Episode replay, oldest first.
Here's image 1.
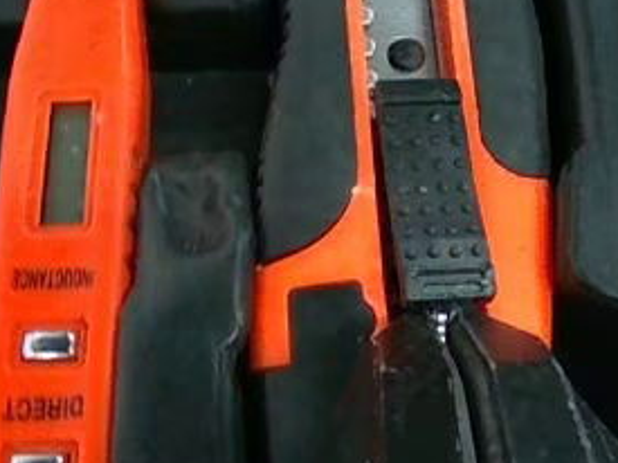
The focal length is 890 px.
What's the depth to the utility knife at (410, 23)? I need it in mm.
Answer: About 117 mm.
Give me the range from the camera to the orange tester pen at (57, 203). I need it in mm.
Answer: 108 mm or so.
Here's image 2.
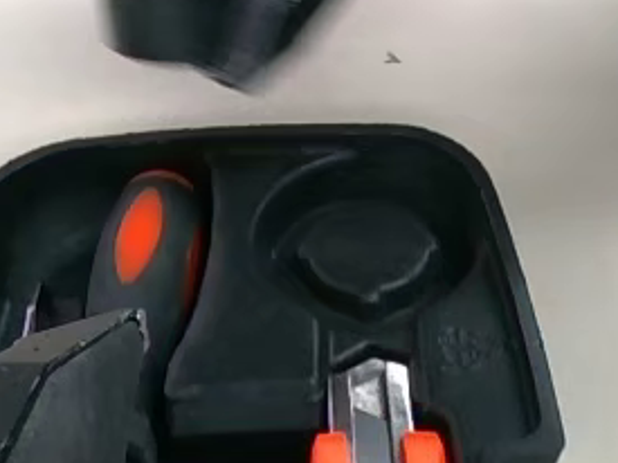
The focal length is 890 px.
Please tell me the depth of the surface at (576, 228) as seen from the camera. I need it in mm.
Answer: Depth: 248 mm.
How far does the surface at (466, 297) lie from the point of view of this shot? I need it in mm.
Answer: It's about 205 mm away.
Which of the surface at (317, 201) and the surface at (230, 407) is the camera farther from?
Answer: The surface at (317, 201).
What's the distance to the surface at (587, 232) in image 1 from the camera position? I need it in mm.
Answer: Looks like 104 mm.
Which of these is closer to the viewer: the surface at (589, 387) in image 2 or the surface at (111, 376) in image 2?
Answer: The surface at (111, 376) in image 2 sits closer.
